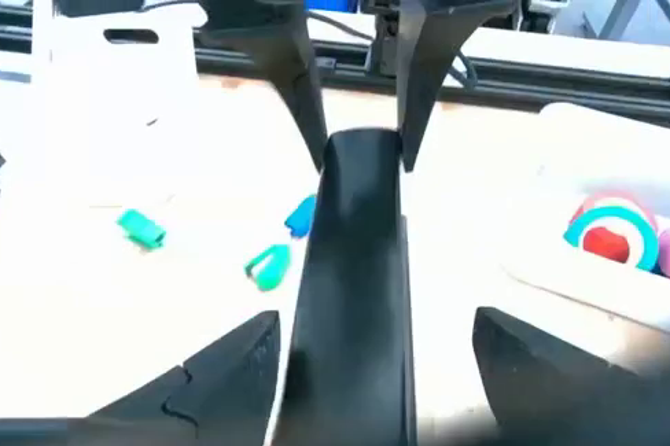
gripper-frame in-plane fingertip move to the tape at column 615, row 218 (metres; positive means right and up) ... [0.20, -0.04]
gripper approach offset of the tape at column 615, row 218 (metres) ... 0.22
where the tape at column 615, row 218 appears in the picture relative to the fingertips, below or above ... above
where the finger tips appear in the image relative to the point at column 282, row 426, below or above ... above
